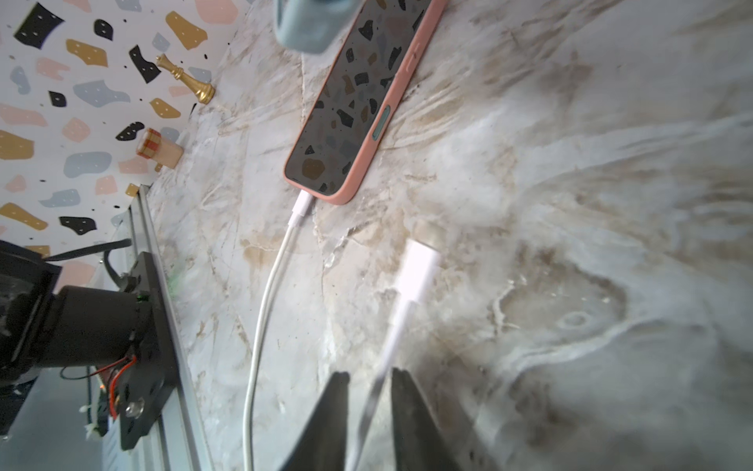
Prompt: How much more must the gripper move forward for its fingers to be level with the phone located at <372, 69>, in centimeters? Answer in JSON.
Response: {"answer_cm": 13.4}

